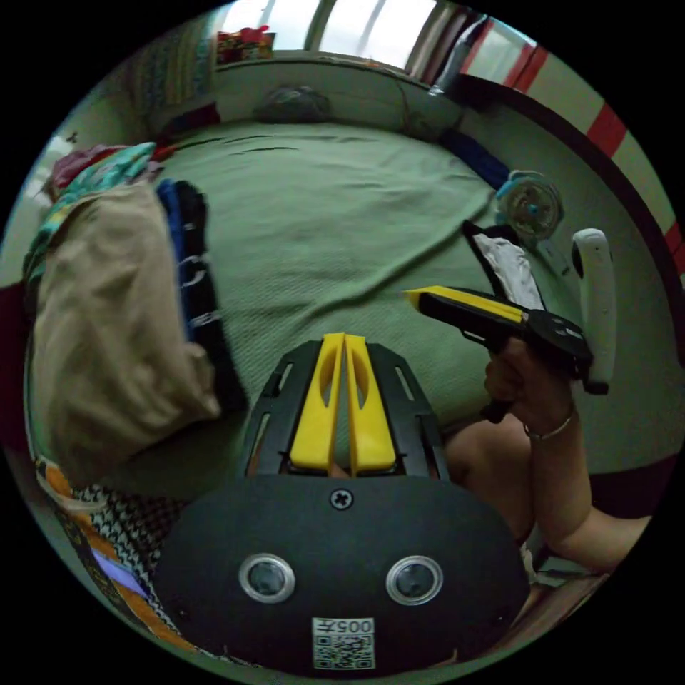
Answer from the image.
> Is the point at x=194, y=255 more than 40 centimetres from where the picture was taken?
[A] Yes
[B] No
[B] No
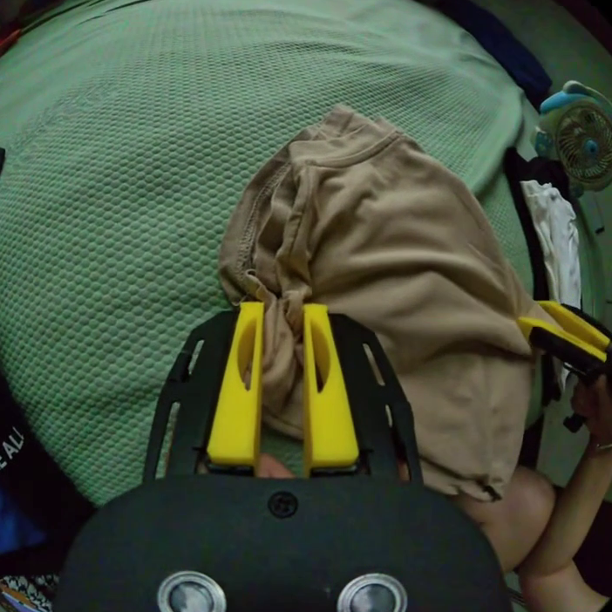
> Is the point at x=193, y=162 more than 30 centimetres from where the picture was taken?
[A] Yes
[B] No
[B] No
